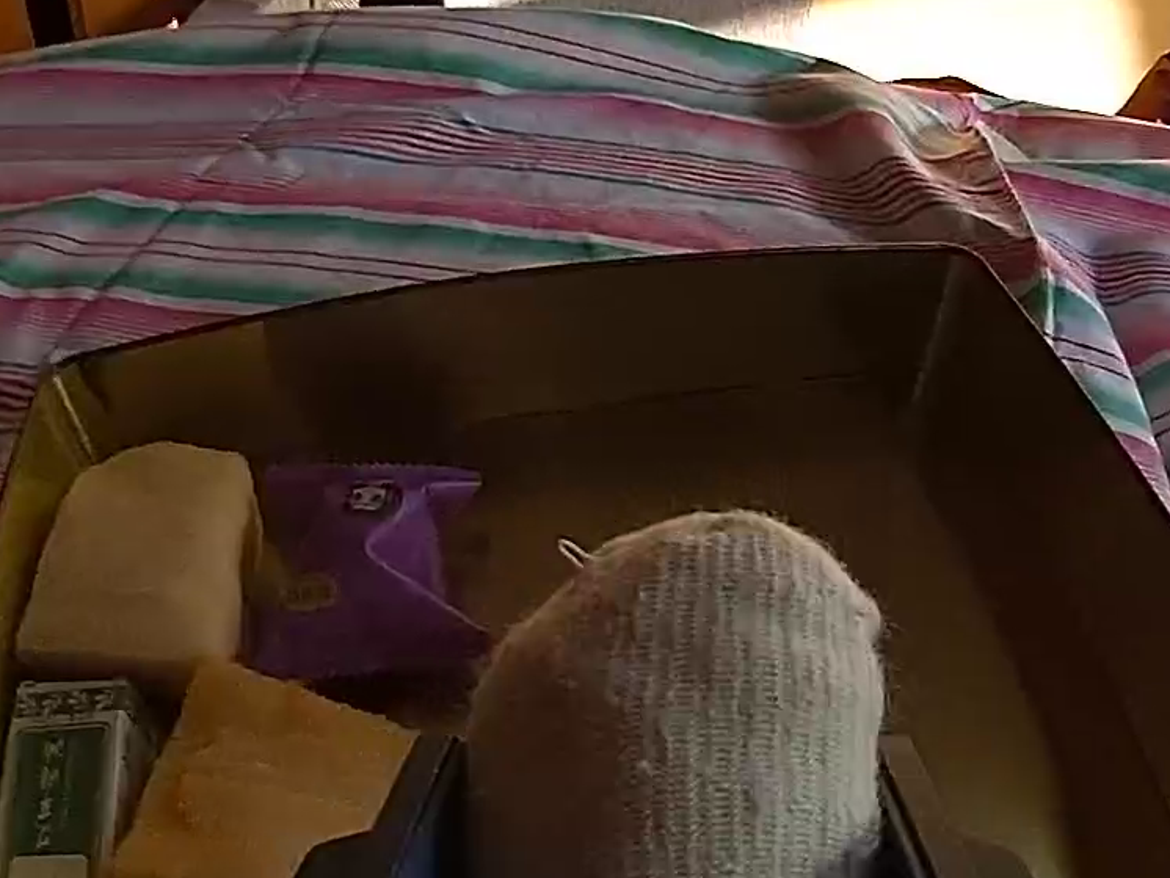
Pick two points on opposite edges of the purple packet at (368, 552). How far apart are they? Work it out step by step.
Actual size ≈ 5.2 cm
Edge pixels: (368, 466), (368, 679)
Size in pixels = 679 - 466 = 213 px
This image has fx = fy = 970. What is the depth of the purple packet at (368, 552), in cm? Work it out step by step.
Distance = focal length · actual size / size in pixels = 970 · 5.2 / 213 = 23.7 cm
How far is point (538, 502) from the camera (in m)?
0.270
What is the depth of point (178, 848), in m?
0.161
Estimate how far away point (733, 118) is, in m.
0.423
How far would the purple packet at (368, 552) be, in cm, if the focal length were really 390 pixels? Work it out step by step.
Distance = focal length · actual size / size in pixels = 390 · 5.2 / 213 = 9.5 cm
